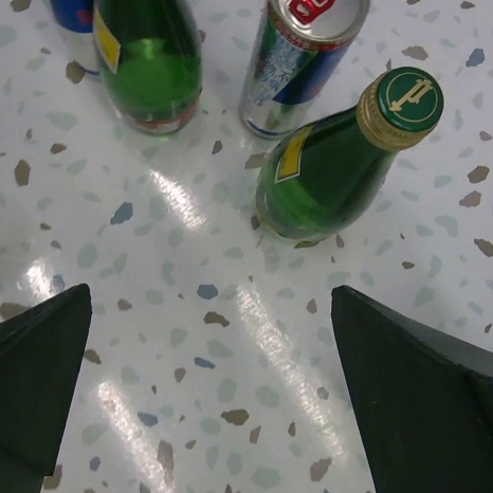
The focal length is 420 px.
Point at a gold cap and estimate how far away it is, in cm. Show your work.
Pixel: (399, 109)
Edges: (375, 81), (425, 136)
Span in pixels = sqrt((425 - 375)^2 + (136 - 81)^2) = 74 px
True span ≈ 2.6 cm
Distance = focal length * true span / span in pixels = 420 * 2.6 / 74 = 14.8 cm
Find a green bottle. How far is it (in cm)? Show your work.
Pixel: (324, 175)
Edges: (318, 121), (381, 184)
Span in pixels = sqrt((381 - 318)^2 + (184 - 121)^2) = 89 px
True span ≈ 4.3 cm
Distance = focal length * true span / span in pixels = 420 * 4.3 / 89 = 20.3 cm
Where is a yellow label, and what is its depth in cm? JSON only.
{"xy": [107, 43], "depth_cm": 22.3}
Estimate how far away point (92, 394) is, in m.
0.308
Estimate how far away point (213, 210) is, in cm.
32.8
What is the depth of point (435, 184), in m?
0.340
